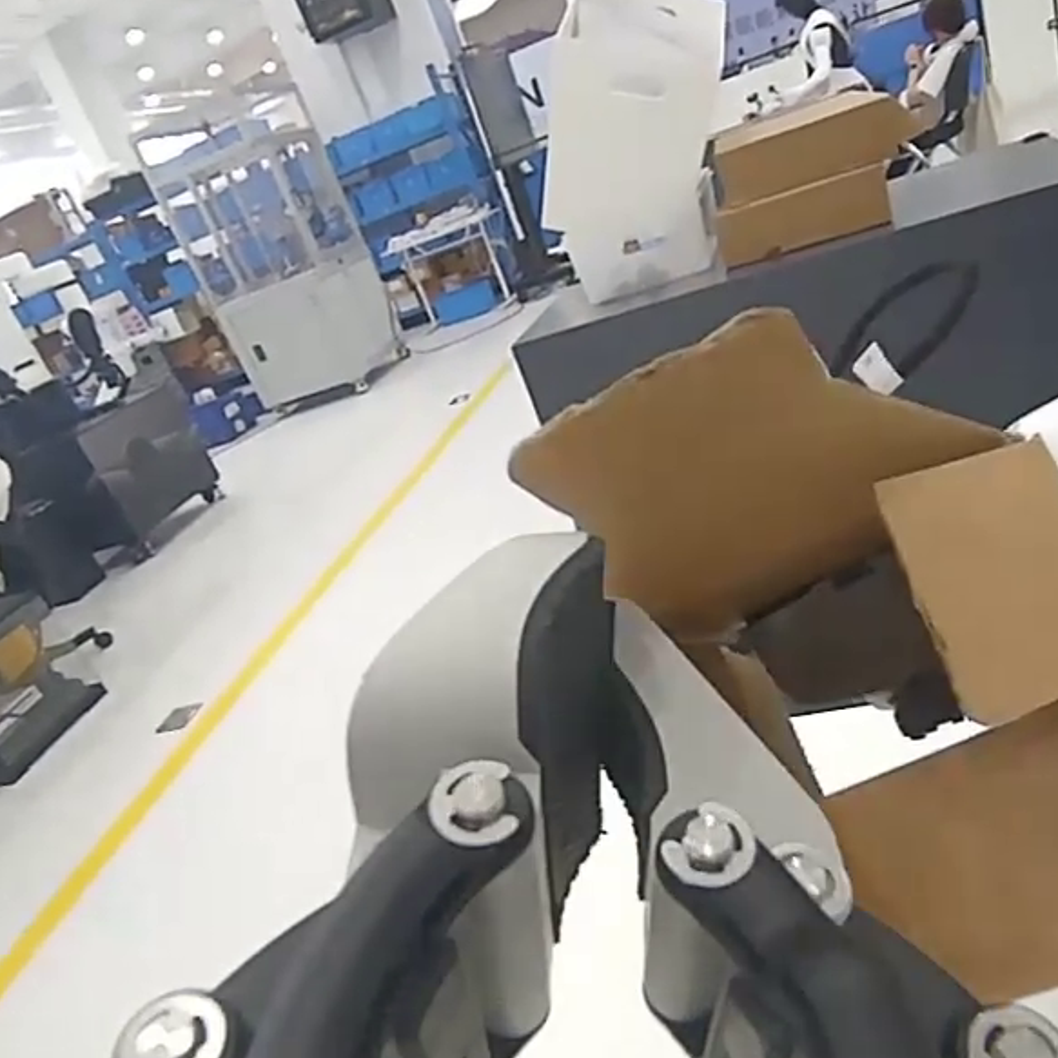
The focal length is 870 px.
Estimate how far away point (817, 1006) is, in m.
0.07
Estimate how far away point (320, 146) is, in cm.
552.7
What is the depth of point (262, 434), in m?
5.64
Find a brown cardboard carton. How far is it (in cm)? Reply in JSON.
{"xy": [850, 204], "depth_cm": 102.6}
